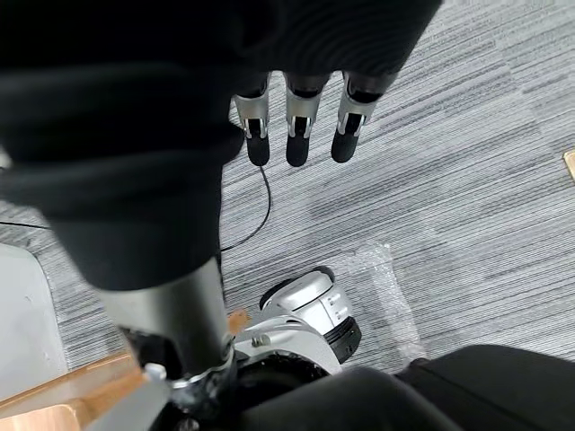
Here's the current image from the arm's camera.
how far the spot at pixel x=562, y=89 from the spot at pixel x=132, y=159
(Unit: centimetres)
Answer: approx. 86 cm
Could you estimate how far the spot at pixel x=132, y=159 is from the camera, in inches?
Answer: approx. 2 in
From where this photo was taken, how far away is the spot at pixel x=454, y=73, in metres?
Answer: approx. 0.62 m
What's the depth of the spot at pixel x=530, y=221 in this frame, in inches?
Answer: approx. 22 in
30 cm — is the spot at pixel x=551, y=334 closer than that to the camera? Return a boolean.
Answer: false
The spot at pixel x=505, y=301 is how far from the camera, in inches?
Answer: approx. 22 in
